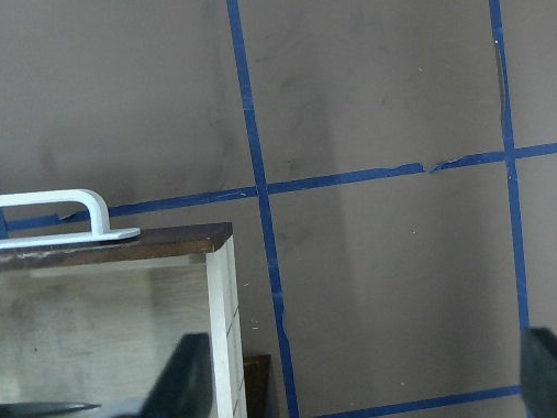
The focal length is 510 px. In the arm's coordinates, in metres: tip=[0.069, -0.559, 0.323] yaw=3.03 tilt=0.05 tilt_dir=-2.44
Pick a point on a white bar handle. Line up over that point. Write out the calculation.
White bar handle: pixel (100, 231)
Spot straight below the gripper: (326, 196)
Error right in the picture ≈ -0.151 m
Error up in the picture ≈ 0.002 m
Picture right, in the arm's axes = (cos(yaw), sin(yaw)) = (cos(3.03), sin(3.03)) = (-0.994, 0.111)
Picture up, in the arm's axes = (-sin(yaw), cos(yaw)) = (-0.111, -0.994)
Move = error right × picture right + error up × picture up = -0.151 × (-0.994, 0.111) + 0.002 × (-0.111, -0.994) = (0.150, -0.019) m
New position = tip + move = (0.069, -0.559) + (0.150, -0.019) = (0.219, -0.578) m
Length of the move = √(0.150² + (-0.019)²) = 0.151 m
Already lined up (within 0.02 m)? 0.151 ≥ 0.02, so no
